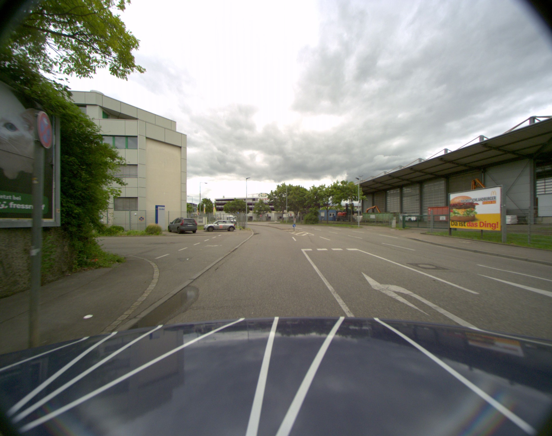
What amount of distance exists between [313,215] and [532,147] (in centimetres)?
3219

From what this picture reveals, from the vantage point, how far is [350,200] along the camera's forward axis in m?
33.8

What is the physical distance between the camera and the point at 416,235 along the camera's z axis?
1577 cm

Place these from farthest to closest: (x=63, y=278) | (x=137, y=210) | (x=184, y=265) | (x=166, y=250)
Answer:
(x=137, y=210), (x=166, y=250), (x=184, y=265), (x=63, y=278)

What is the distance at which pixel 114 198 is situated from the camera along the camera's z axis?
8.33 m

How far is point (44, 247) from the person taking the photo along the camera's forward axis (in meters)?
4.41

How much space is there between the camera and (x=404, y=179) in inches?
1537

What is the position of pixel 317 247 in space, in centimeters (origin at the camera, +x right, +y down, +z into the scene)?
(213, 143, 1016)

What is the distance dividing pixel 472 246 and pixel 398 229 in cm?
1323

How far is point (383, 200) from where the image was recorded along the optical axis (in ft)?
161

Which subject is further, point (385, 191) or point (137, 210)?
point (385, 191)

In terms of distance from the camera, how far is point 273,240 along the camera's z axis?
15.1 metres

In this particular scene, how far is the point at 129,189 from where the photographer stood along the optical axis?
77.0 feet

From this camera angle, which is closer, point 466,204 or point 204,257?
point 204,257

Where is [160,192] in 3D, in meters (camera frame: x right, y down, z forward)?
(-15.21, -3.64, 25.37)

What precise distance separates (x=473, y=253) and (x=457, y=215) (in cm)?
657

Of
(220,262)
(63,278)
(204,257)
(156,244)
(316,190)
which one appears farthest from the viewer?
(316,190)

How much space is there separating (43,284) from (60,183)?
2.44 meters

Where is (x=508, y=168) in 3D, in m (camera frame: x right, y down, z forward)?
(29.90, -6.70, 25.06)

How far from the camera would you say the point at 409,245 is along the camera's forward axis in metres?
11.1

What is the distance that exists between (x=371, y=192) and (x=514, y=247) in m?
46.1

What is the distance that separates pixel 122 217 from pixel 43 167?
23.4 m

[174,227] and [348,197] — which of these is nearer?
[174,227]
